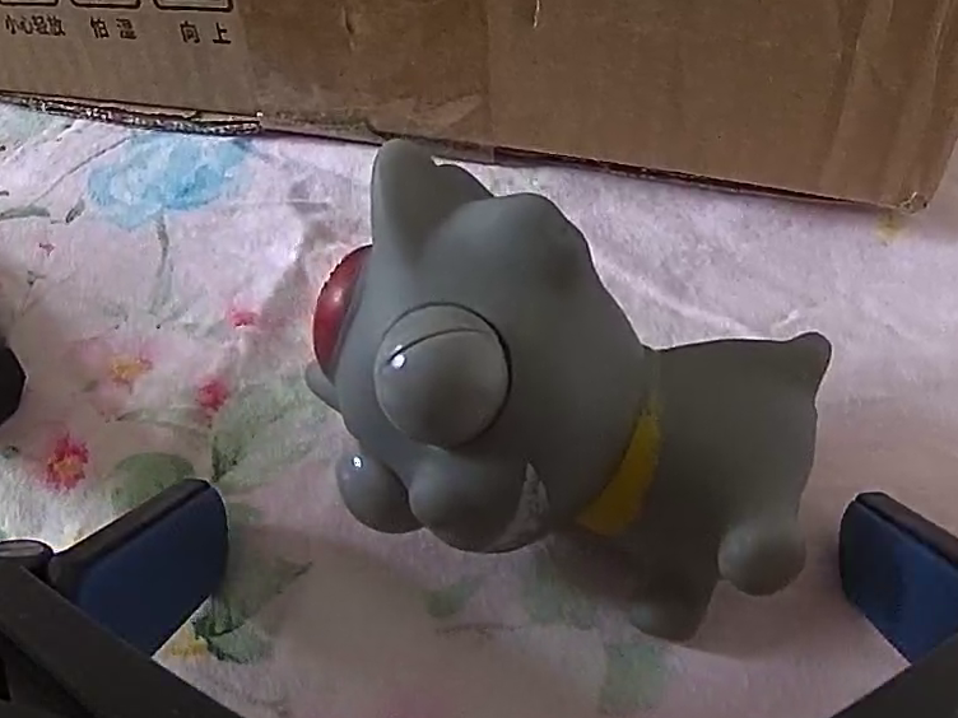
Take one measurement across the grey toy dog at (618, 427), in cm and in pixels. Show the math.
True size ~ 6.7 cm
Endpoints: (318, 305), (798, 501)
Size in pixels = sqrt((798 - 318)**2 + (501 - 305)**2) = 518 px
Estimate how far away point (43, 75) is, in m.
0.213
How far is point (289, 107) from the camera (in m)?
0.207
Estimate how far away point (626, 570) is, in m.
0.147
